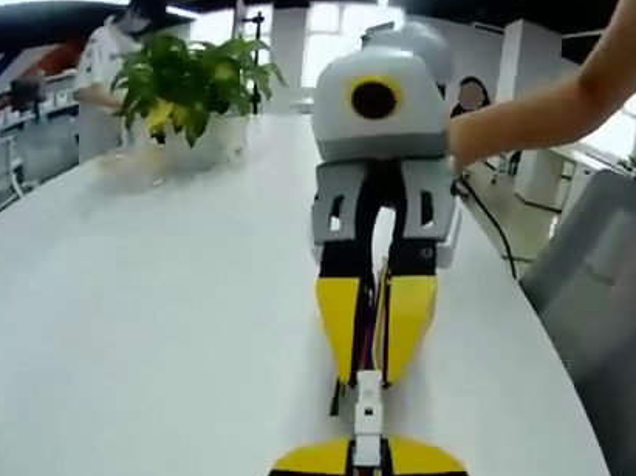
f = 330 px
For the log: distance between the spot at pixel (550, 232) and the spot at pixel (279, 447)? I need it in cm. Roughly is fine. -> Close to 339 centimeters.
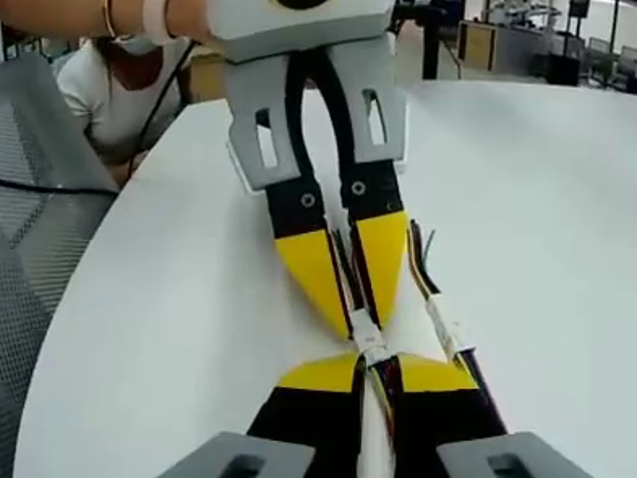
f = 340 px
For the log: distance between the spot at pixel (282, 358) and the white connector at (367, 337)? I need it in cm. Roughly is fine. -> Close to 4 centimeters.
